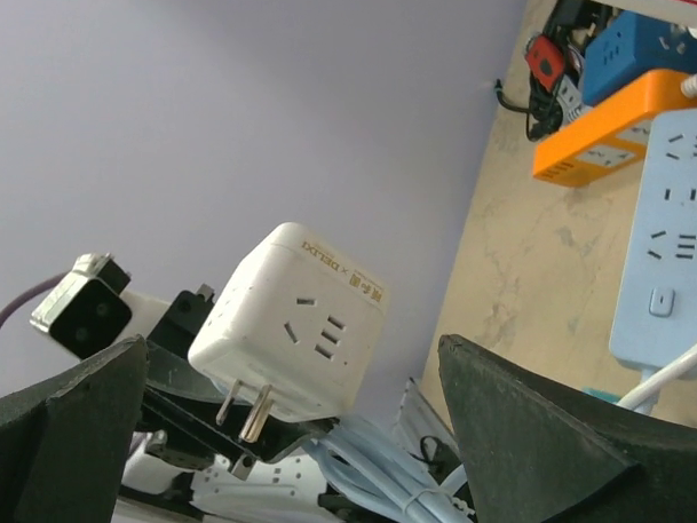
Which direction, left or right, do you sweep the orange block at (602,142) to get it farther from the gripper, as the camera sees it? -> right
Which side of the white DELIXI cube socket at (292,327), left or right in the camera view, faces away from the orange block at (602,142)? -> left
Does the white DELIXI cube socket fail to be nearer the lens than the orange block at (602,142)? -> no
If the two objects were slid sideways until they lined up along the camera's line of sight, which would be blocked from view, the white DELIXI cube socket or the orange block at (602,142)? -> the orange block
